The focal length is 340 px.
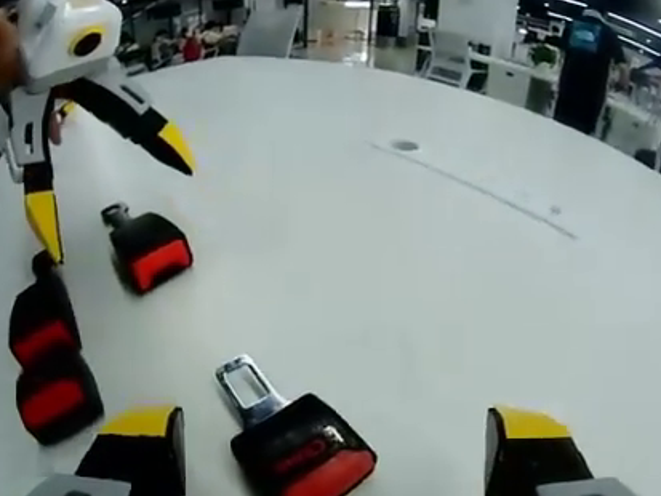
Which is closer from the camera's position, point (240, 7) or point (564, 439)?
point (564, 439)

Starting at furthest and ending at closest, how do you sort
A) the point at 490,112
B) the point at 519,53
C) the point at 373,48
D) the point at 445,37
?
the point at 373,48
the point at 519,53
the point at 445,37
the point at 490,112

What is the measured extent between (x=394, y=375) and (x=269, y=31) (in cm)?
187.3

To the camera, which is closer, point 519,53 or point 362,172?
point 362,172

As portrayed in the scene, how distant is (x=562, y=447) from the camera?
0.064 metres

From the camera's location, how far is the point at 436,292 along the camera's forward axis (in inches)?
8.75

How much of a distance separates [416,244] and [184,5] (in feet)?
23.286

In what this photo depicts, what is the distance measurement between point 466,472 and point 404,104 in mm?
678

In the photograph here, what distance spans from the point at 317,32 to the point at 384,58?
4.608ft

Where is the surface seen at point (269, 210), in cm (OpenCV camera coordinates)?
(-5.5, -3.4, 30.1)

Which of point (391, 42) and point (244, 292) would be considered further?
point (391, 42)

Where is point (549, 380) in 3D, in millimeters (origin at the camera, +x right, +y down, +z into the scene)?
(133, 78, 161)

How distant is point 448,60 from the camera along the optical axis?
96.29 inches

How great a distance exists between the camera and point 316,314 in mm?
205

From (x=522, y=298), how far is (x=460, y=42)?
2930mm

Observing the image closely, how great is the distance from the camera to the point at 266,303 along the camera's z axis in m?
0.212

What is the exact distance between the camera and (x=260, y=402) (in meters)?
0.154

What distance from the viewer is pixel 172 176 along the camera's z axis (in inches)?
14.43

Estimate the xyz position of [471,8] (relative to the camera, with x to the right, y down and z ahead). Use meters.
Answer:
(1.670, -2.839, 2.997)

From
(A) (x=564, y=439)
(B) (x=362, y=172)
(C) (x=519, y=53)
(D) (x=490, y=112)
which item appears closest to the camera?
(A) (x=564, y=439)

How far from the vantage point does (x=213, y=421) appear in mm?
145

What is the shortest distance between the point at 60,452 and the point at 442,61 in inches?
122.66

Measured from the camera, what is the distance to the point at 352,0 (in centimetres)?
479.1
